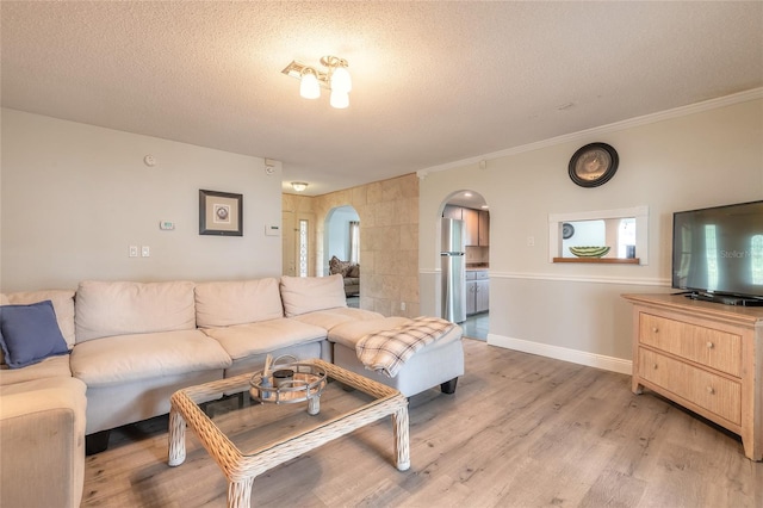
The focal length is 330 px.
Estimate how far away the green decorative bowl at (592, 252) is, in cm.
322.7
